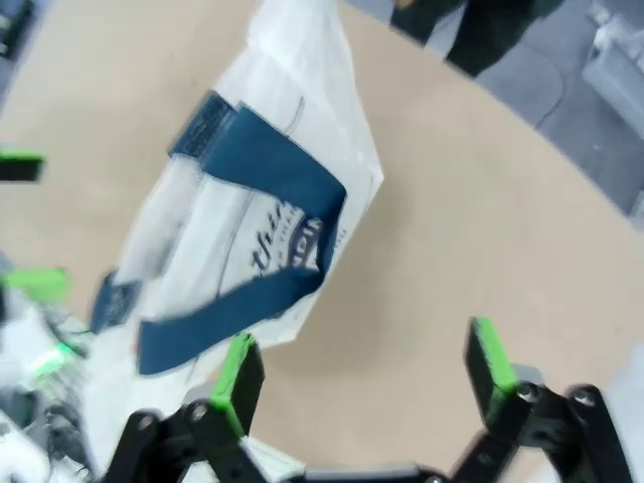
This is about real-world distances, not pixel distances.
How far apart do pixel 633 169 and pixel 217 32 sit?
178.3 cm

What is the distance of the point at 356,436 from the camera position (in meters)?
0.479

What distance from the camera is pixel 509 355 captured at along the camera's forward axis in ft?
1.543

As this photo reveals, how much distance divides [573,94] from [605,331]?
4.109 feet

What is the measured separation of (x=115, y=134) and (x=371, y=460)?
23.76 inches

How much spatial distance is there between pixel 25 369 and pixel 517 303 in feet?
2.726

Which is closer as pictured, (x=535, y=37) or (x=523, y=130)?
(x=523, y=130)

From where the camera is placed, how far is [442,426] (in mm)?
479

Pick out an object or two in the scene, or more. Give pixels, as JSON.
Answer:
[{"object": "bag", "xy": [253, 201]}]

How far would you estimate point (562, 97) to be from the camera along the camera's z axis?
121.9 cm

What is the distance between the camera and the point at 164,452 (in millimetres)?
84

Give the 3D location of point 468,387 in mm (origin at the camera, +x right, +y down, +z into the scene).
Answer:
(203, 201, 474)

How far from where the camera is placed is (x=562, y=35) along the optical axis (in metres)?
1.189

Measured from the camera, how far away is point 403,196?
44.6cm

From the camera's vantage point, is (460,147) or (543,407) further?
(460,147)

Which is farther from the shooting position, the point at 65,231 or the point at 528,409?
the point at 65,231

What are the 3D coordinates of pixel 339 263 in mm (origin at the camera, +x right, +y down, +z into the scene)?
(15, 18, 455)

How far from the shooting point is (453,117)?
43.4 centimetres
